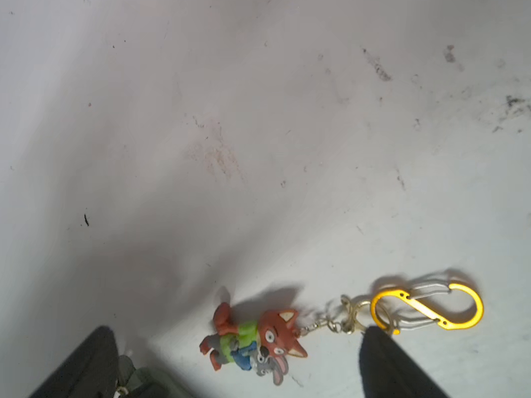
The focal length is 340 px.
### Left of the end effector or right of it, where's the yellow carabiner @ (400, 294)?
right

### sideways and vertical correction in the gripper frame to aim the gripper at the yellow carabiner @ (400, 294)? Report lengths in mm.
right by 88 mm / down by 59 mm

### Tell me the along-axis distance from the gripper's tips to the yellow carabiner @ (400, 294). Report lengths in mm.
71 mm

